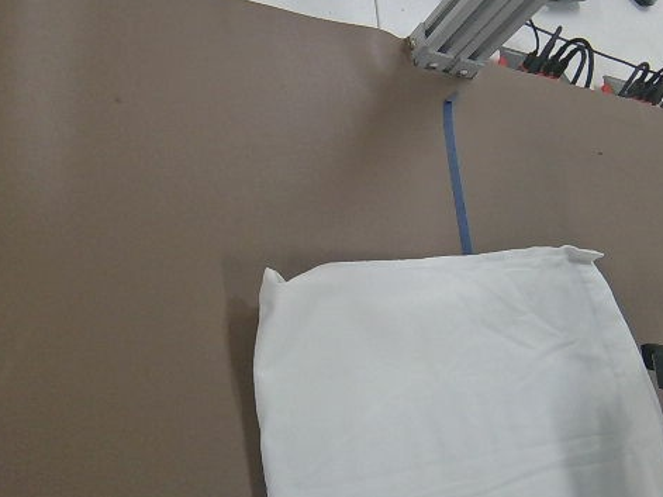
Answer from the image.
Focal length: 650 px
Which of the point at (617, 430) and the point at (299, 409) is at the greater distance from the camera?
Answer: point at (617, 430)
